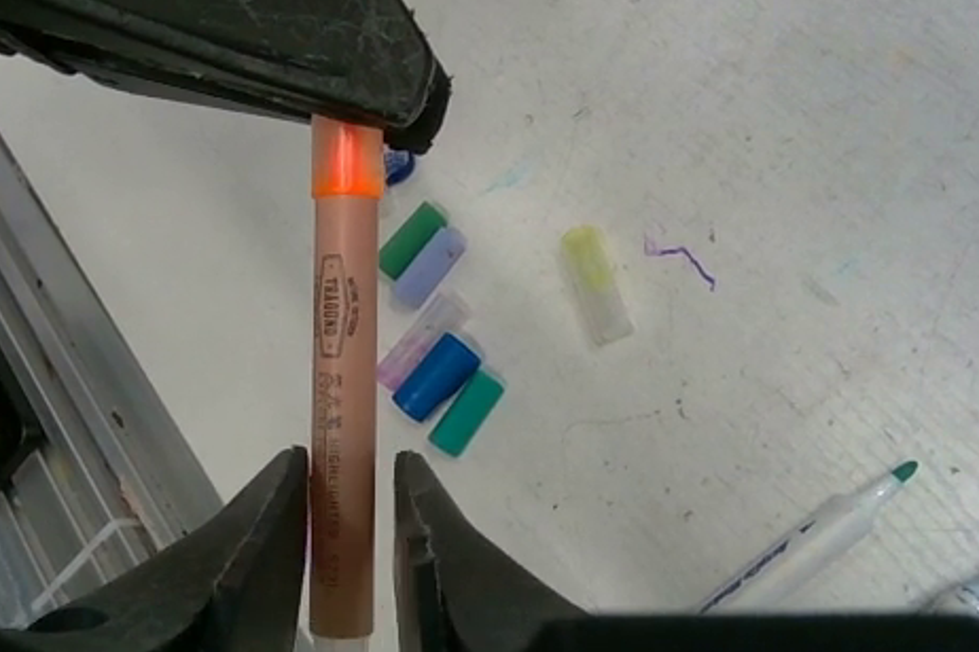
Q1. What is the distance that the fingertips are from the orange cap seen at x=348, y=151?
A1. 5.6 centimeters.

Q2. how far is the green cap seen at x=475, y=401 off the gripper centerline, left or right?
A2. 3.7 centimeters right.

Q3. What advance is still needed to bring the fingertips level with the green cap seen at x=475, y=401?
A3. 9.5 centimeters.

